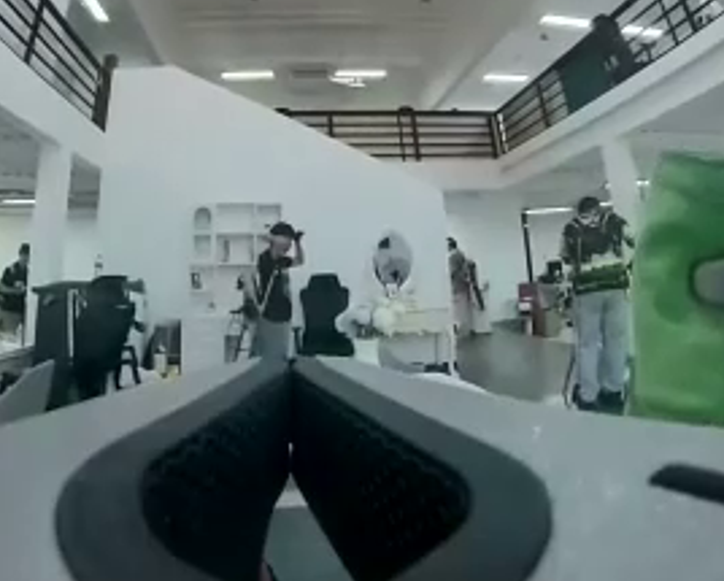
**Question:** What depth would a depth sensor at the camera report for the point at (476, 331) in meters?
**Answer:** Around 6.32 m.

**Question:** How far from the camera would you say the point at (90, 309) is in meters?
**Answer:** Depth: 1.66 m.

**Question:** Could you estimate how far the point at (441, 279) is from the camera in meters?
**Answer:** 4.44 m or so.

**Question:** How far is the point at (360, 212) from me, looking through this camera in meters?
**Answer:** 4.21 m, roughly.

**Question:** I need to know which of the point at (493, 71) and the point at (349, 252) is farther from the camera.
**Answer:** The point at (493, 71) is further.

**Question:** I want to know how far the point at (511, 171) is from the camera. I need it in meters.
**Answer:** It's about 5.75 m away.

